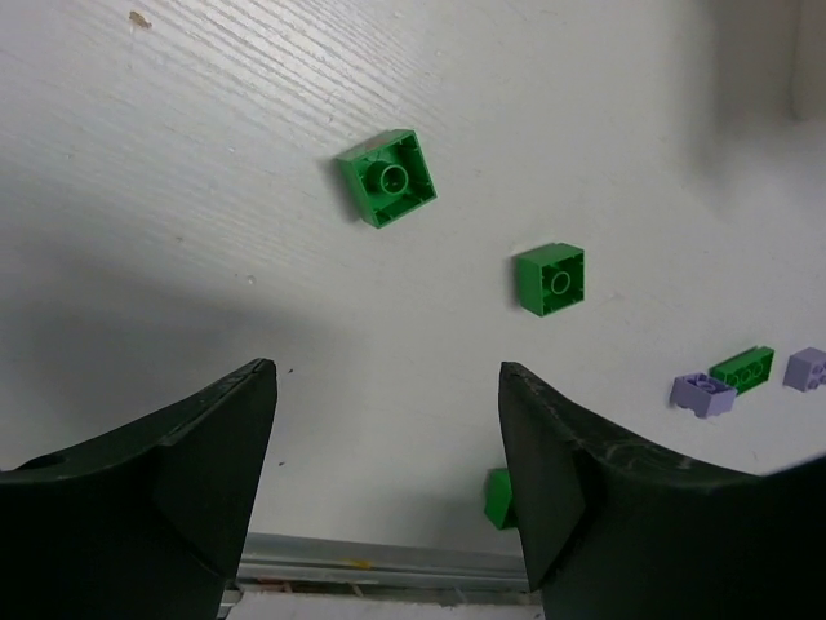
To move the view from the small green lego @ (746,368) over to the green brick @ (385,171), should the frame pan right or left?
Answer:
Left.
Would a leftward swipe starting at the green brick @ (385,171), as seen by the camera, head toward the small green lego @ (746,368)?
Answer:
No.
